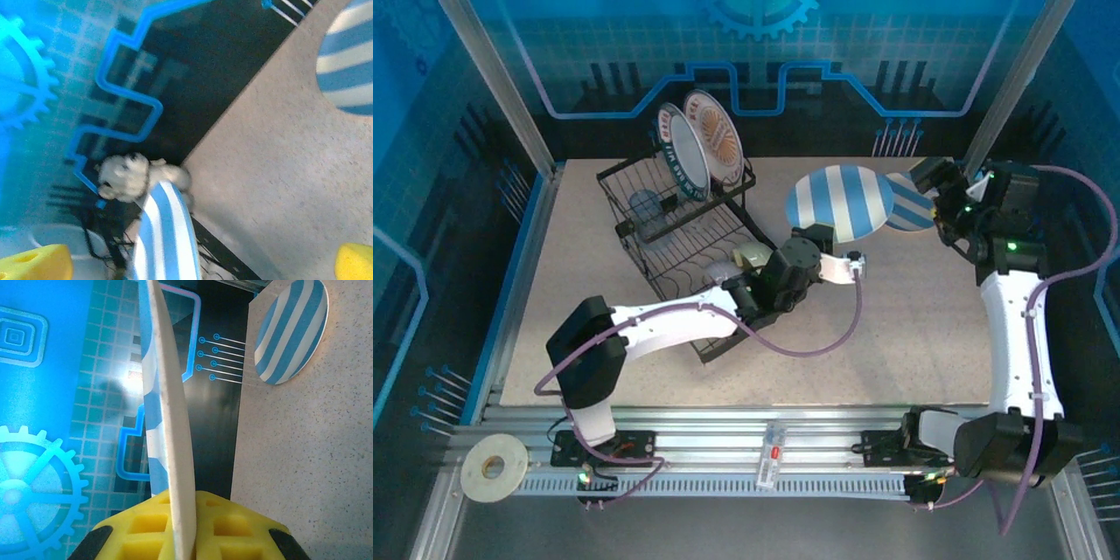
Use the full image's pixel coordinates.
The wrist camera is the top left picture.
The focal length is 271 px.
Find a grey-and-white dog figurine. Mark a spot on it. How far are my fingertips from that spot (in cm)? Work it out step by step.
Where the fingertips would meet: at (202, 257), depth ≈ 9.3 cm
Grey-and-white dog figurine: at (125, 175), depth ≈ 60.1 cm
Ahead = object depth - fingertip depth = 60.1 - 9.3 = 50.8 cm
Right of the fingertips ≈ -16.4 cm
Down from the fingertips ≈ 0.6 cm
Total distance = √(ahead² + right² + down²) = √(50.8² + (-16.4)² + 0.6²) = 53.4 cm
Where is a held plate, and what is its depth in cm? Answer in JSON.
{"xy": [166, 258], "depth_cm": 21.0}
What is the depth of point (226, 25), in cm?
46.9
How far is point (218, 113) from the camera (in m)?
0.632
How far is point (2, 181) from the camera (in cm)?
64.1
